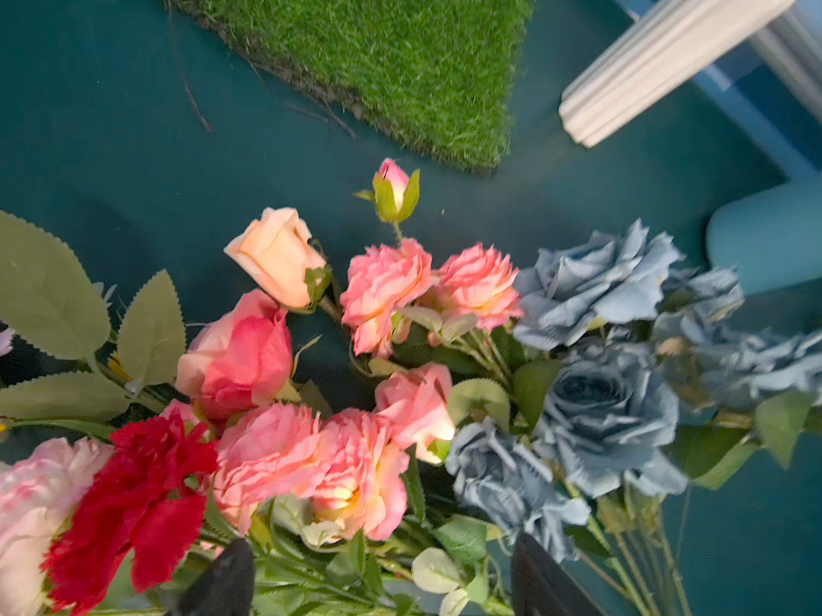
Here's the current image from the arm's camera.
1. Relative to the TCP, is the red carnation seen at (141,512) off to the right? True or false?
False.
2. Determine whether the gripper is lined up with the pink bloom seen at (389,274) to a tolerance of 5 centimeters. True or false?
True.
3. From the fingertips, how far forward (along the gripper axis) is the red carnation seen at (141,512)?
About 2.3 centimeters, forward only.
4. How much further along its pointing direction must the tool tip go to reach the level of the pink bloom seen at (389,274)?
Close to 12.6 centimeters.
